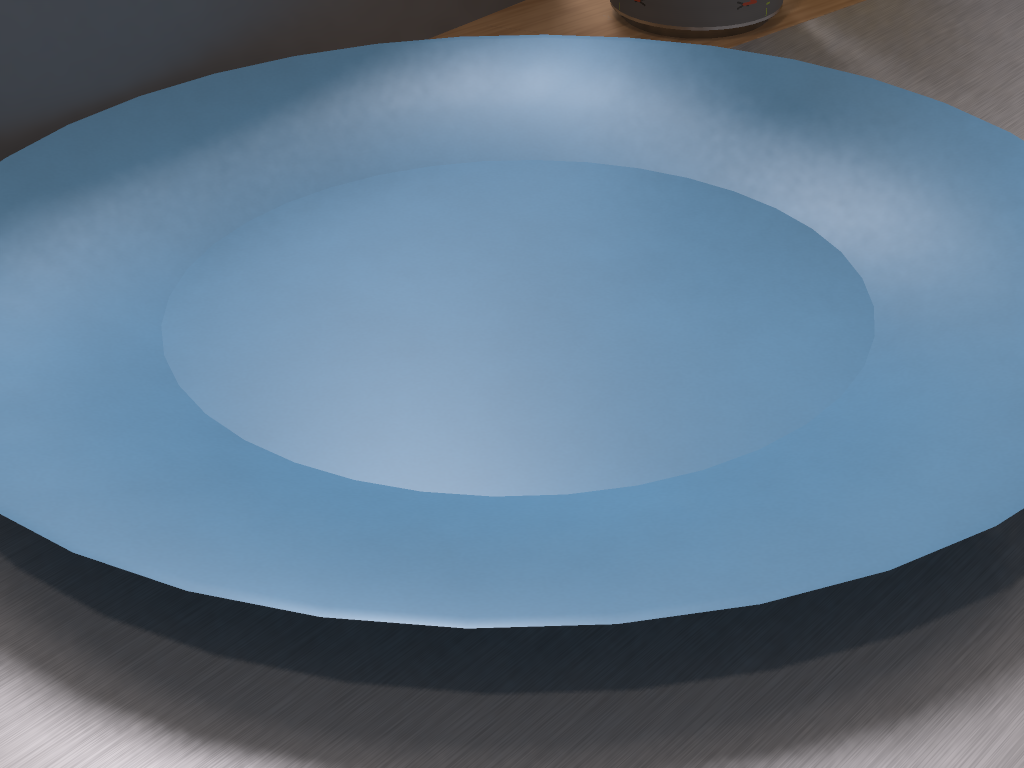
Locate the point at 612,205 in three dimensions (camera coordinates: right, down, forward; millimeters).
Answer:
(24, -43, 462)

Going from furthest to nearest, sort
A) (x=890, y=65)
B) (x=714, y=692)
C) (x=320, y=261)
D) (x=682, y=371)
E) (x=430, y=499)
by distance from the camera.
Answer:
(x=890, y=65) → (x=320, y=261) → (x=682, y=371) → (x=430, y=499) → (x=714, y=692)

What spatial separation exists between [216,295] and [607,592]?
0.151m

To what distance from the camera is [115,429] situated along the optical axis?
36.4cm

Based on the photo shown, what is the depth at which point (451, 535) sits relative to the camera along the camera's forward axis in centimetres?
33.1

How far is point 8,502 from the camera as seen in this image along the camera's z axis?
13.01 inches

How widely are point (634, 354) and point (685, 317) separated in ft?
0.065

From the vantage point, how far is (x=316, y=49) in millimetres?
541

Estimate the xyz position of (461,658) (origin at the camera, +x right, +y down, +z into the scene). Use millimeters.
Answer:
(-8, 46, 319)

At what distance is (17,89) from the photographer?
467 mm

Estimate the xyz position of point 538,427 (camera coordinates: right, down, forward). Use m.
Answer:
(0.005, 0.008, 0.374)

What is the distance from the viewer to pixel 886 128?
475mm

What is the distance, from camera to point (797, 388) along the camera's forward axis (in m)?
0.385

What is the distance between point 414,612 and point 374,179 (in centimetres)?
19.7

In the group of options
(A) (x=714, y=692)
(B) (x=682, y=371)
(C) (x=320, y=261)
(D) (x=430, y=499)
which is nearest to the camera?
(A) (x=714, y=692)

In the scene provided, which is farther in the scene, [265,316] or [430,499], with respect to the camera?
[265,316]

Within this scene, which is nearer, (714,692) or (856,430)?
(714,692)

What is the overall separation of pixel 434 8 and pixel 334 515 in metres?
0.272

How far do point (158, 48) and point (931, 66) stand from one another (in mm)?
219

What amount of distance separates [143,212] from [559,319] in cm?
10.7

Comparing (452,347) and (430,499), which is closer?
(430,499)

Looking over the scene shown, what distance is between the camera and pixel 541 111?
499 mm

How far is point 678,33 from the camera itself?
1.871 ft
